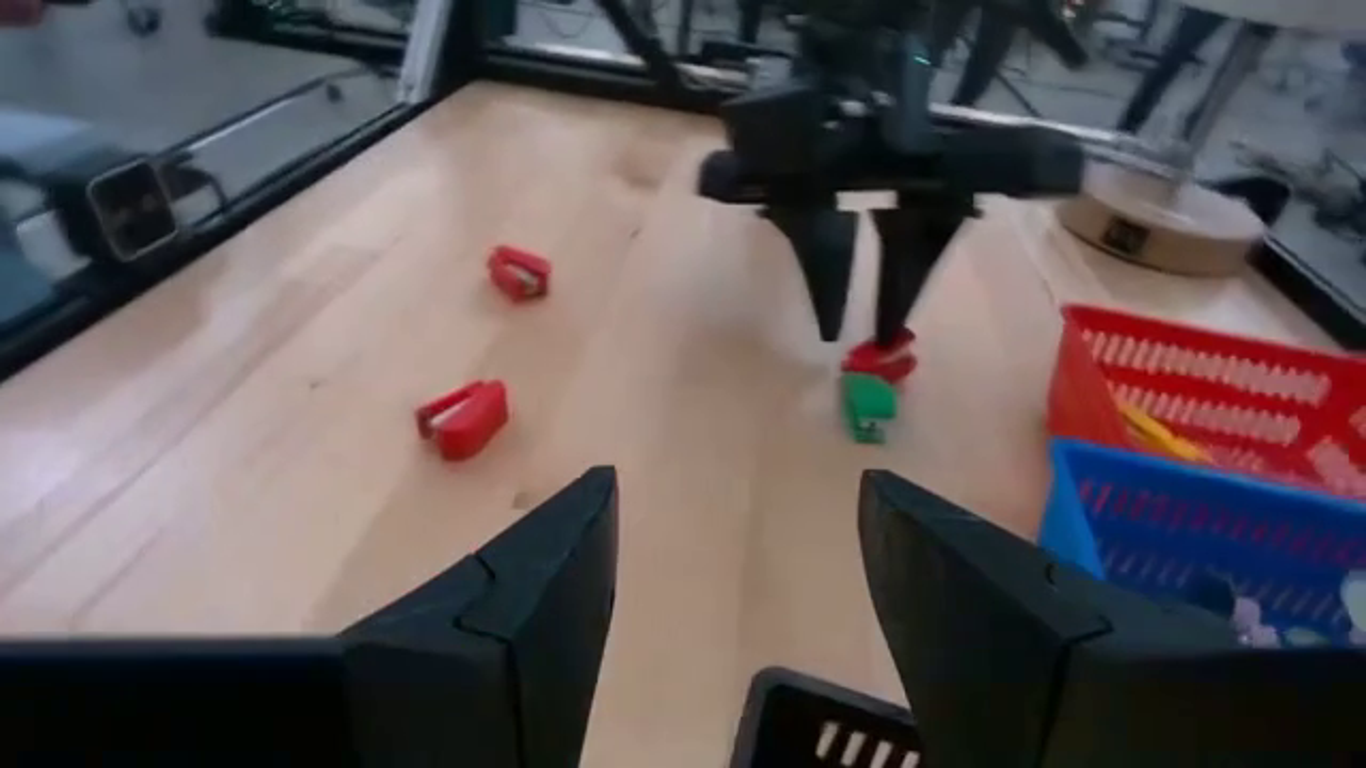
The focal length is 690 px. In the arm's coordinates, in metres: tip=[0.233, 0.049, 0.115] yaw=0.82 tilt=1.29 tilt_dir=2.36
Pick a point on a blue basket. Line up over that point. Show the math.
Blue basket: pixel (1155, 521)
Going straight down, the gripper lands: below the picture
Offset right in the picture ≈ 0.180 m
Offset up in the picture ≈ 0.098 m
Picture right, in the arm's axes = (cos(yaw), sin(yaw)) = (cos(0.82), sin(0.82)) = (0.682, 0.731)
Picture up, in the arm's axes = (-sin(yaw), cos(yaw)) = (-0.731, 0.682)
Move = offset right × picture right + offset up × picture up = 0.180 × (0.682, 0.731) + 0.098 × (-0.731, 0.682) = (0.051, 0.198) m
Goal = tip + move = (0.233, 0.049) + (0.051, 0.198) = (0.284, 0.247) m
Length of the move = √(0.051² + 0.198²) = 0.204 m
Lined up to begin with (within 0.02 m)? 0.204 ≥ 0.02, so no
